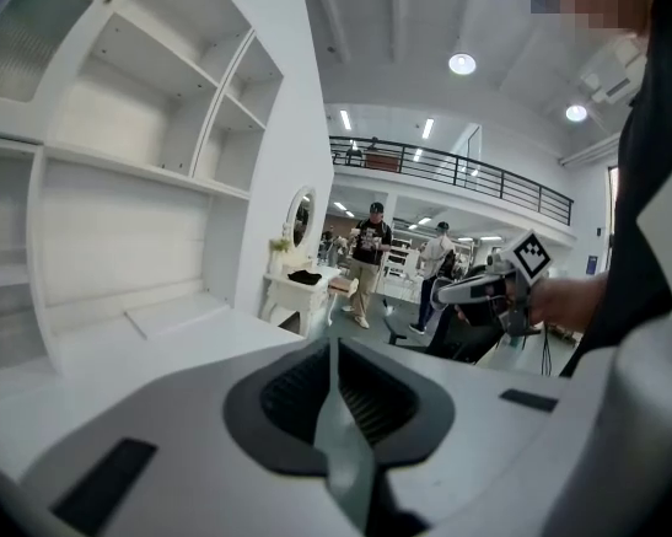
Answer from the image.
1. is the point at [484, 143] closer than 300 centimetres to the camera
No
2. i need the depth for the point at [310, 95]
Round it. Write numbers in words.
One hundred twenty-one centimetres
3. Work out how far the point at [471, 125] is from the camera's viewpoint. Round it. Write numbers in words.
Three hundred sixty-eight centimetres
4. What's the camera's distance to the point at [484, 209]? Round it. Write numbers in words.
Three hundred sixty-three centimetres
